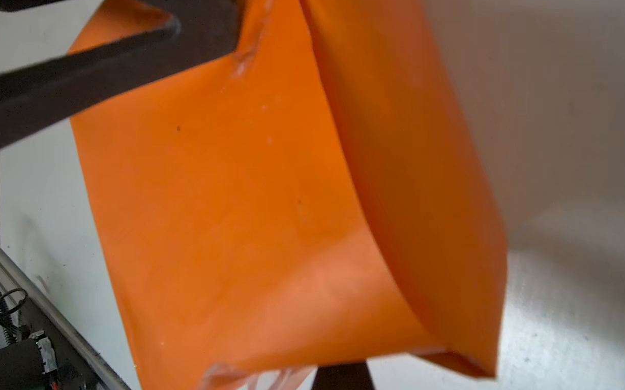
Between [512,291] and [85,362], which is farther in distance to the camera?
[85,362]

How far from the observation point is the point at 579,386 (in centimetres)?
11.6

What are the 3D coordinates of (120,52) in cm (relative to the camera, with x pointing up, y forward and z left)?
(3.3, 8.6, 4.7)

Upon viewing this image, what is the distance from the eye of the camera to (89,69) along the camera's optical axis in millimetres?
85

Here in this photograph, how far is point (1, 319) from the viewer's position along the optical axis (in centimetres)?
48.3

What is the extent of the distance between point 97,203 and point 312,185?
11.1cm

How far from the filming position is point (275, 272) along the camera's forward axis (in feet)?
0.29

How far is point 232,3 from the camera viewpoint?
3.39 inches

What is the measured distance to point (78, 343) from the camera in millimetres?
396

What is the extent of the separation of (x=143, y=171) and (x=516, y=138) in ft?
0.44

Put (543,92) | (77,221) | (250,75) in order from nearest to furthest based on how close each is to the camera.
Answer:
(250,75), (543,92), (77,221)

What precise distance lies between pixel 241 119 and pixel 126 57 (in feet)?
0.10

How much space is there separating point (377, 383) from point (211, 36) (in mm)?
157

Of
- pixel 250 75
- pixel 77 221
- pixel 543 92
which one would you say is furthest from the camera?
pixel 77 221

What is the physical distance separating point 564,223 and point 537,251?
13 mm

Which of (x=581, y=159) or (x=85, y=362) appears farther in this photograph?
(x=85, y=362)

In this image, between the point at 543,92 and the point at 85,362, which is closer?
the point at 543,92

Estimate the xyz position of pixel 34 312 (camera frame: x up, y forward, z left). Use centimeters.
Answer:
(-13.0, 45.5, 33.2)

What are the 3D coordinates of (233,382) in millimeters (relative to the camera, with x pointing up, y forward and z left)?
(-51, 106, 22)

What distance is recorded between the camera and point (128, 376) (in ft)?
1.09

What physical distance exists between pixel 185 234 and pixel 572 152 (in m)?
0.13

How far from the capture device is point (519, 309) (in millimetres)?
125

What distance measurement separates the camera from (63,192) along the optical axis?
0.39 m
